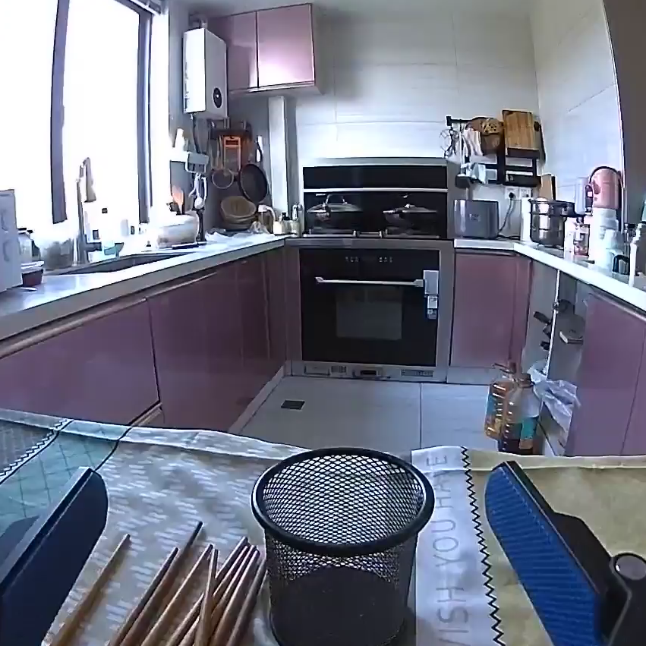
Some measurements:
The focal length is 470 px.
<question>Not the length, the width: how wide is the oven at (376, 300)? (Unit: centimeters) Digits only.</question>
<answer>80.6</answer>
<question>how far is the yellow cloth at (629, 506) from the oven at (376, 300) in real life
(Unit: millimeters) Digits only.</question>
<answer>2180</answer>
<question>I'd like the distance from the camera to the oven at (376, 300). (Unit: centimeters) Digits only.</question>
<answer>243.8</answer>
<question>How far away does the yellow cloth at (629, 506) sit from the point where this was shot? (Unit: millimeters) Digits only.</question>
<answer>293</answer>
